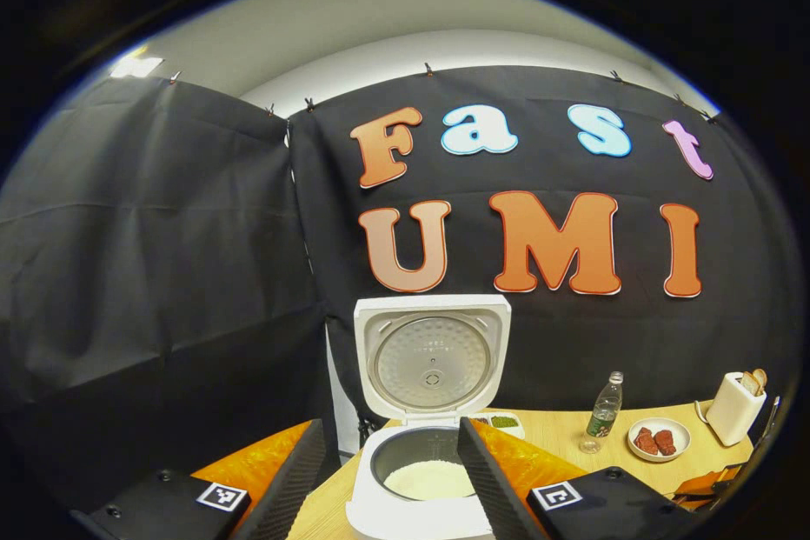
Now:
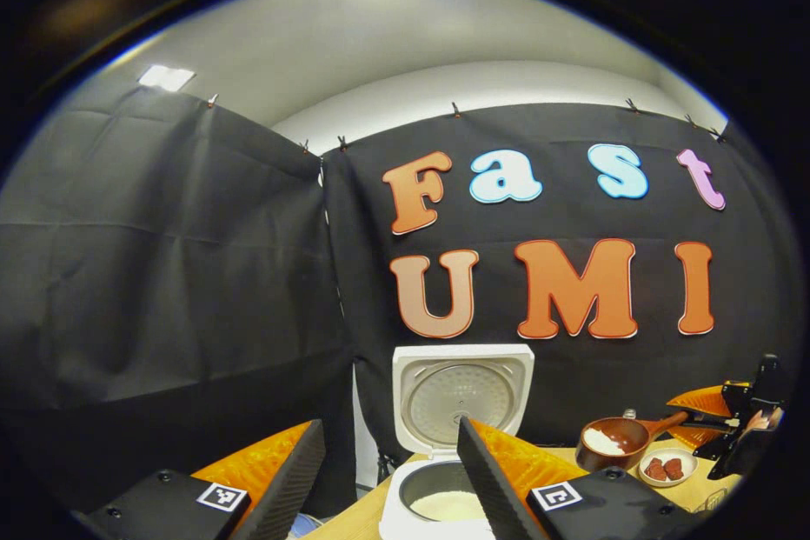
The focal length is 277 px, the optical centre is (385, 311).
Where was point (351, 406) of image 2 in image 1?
[326, 369]
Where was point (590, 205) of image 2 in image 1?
[569, 159]
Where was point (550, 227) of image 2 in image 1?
[527, 179]
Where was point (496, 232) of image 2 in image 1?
[470, 183]
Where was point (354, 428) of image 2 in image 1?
[331, 392]
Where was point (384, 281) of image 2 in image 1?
[353, 235]
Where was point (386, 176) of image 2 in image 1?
[354, 133]
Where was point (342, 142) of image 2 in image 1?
[309, 103]
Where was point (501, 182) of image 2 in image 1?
[474, 134]
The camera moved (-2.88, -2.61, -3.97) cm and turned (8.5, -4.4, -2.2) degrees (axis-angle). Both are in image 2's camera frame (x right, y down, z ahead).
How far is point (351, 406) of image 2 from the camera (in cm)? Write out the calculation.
Same point in image 1: (326, 369)
Lens distortion: too large to triangulate
Estimated depth ≈ 111.0 cm
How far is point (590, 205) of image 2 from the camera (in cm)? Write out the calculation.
Same point in image 1: (569, 159)
Lens distortion: too large to triangulate
Estimated depth ≈ 57.9 cm
